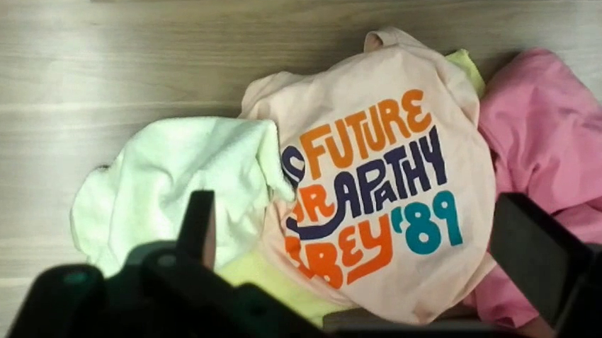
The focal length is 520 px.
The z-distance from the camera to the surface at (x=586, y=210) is 0.56 m.
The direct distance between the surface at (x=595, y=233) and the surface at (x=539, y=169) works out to 0.10 m.
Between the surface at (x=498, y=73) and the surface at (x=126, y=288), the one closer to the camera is the surface at (x=126, y=288).
